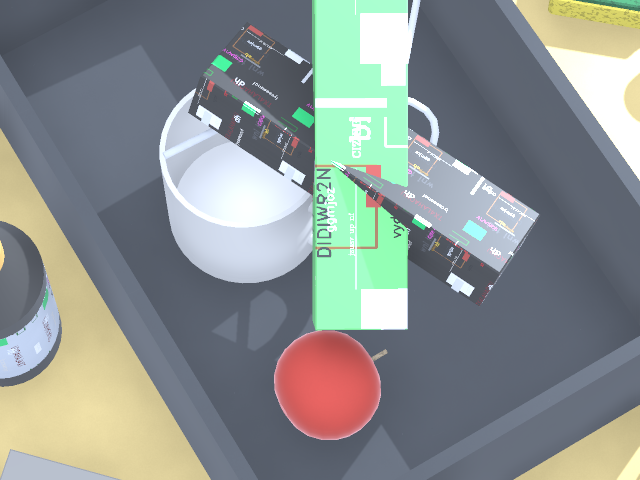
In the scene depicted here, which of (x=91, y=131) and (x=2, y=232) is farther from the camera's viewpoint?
(x=91, y=131)

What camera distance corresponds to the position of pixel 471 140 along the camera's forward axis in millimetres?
1289

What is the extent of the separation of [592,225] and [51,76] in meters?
0.33

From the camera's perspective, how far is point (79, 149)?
1.29m

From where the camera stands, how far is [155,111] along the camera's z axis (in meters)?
1.29

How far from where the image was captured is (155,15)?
1318 mm

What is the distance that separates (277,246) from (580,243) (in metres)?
0.18

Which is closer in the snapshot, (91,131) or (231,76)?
(231,76)

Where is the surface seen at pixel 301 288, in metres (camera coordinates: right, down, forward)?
(-0.010, 0.028, 1.255)

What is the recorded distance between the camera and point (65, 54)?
1.31 m

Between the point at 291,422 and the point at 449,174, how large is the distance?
6.44 inches

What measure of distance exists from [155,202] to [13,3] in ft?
0.46

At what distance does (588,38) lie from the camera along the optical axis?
1317mm

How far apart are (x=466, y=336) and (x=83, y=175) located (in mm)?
240

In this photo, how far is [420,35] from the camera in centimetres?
131.4

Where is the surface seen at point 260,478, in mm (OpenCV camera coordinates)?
(-33, 131, 1215)

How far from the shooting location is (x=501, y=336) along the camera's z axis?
1.25 metres

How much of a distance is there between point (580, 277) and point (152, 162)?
0.26 metres

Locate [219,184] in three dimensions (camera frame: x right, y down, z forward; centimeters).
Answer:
(-5.8, -3.2, 127.4)

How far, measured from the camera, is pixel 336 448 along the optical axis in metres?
1.22
